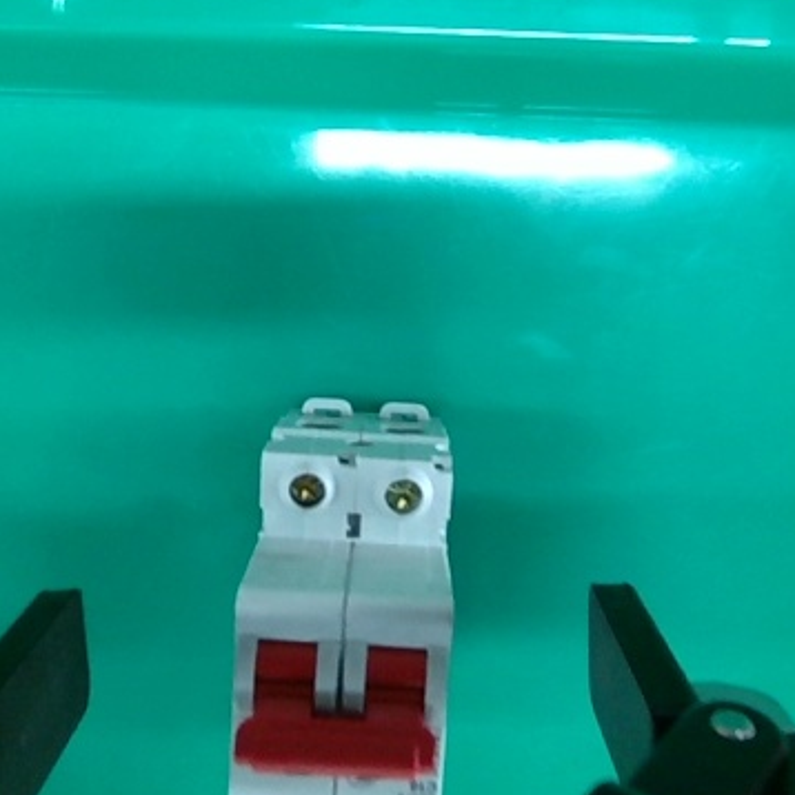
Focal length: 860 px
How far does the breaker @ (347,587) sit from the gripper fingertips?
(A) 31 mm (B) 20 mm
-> (B) 20 mm
